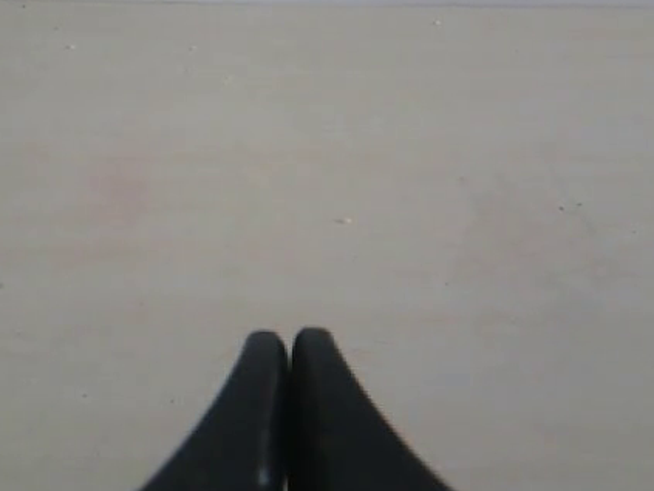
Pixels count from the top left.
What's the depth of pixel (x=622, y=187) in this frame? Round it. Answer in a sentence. Seen from the camera, pixel (x=622, y=187) lies at a depth of 46 centimeters.
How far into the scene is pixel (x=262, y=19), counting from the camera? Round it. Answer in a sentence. The distance between the camera and pixel (x=262, y=19) comes out to 62 centimeters.
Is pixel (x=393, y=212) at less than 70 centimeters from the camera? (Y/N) Y.
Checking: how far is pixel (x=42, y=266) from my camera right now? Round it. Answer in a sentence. By my estimate, pixel (x=42, y=266) is 38 centimeters from the camera.
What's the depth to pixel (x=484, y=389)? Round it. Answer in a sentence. Along the camera's viewing axis, pixel (x=484, y=389) is 34 centimeters out.
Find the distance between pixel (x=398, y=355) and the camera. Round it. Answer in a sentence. The distance between the camera and pixel (x=398, y=355) comes out to 35 centimeters.
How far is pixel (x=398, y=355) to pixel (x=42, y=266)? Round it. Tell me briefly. Straight-line distance, pixel (x=398, y=355) to pixel (x=42, y=266): 18 centimeters.
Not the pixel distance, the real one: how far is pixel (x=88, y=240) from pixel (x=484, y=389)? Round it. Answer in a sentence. distance from pixel (x=88, y=240) to pixel (x=484, y=389) is roughly 21 centimeters
